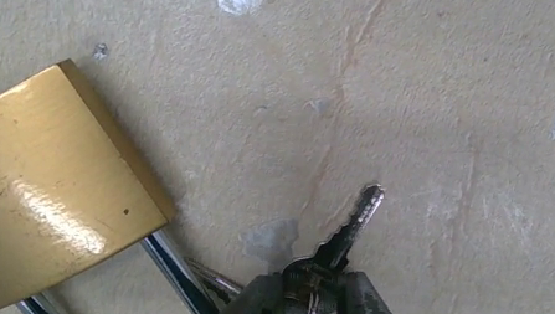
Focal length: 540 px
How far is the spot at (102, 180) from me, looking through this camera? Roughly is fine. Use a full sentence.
Seen from the camera, the spot at (102, 180) lies at a depth of 13 cm.
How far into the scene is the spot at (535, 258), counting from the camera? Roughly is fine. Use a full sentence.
The spot at (535, 258) sits 15 cm from the camera.
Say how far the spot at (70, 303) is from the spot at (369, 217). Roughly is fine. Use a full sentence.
Measured in 3D, the distance from the spot at (70, 303) to the spot at (369, 217) is 9 cm.
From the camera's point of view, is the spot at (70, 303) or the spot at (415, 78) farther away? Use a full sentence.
Seen from the camera, of the spot at (415, 78) and the spot at (70, 303) the further one is the spot at (70, 303).
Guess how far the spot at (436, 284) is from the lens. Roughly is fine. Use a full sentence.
The range from the camera to the spot at (436, 284) is 15 cm.
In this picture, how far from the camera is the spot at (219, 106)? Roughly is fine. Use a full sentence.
The distance from the camera to the spot at (219, 106) is 14 cm.
